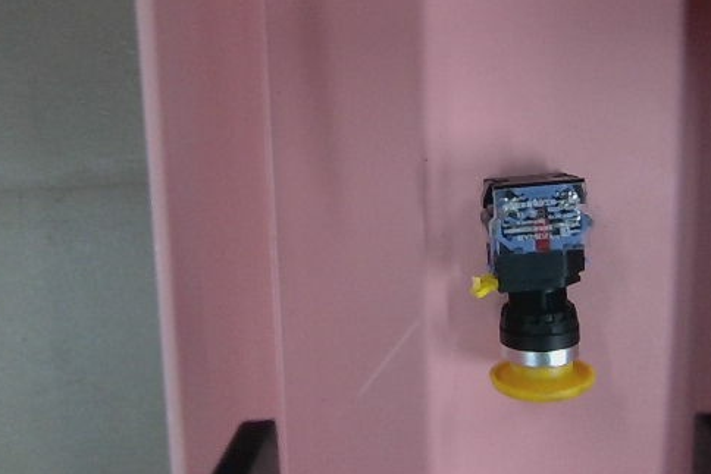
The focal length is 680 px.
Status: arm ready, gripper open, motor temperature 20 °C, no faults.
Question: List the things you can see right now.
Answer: I can see a push-button switch, a pink tray or box, a grey surface and dark gripper tips at the bottom edge.

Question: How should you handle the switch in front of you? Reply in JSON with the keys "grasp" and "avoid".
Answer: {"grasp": "close the fingers gently on the sides of the black body", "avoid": "pressing the round head or pulling on the small side tab"}

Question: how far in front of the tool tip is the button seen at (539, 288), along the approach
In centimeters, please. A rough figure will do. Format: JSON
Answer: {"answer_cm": 7}

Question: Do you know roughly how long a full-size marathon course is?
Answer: About 42.2 kilometres

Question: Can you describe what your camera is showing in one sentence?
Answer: A push-button switch with a yellow mushroom-shaped head and a black and blue body lies in a pink tray or box, with a plain grey surface to the left.

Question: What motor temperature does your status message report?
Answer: 20 °C

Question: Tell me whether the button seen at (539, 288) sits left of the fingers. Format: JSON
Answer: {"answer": false}

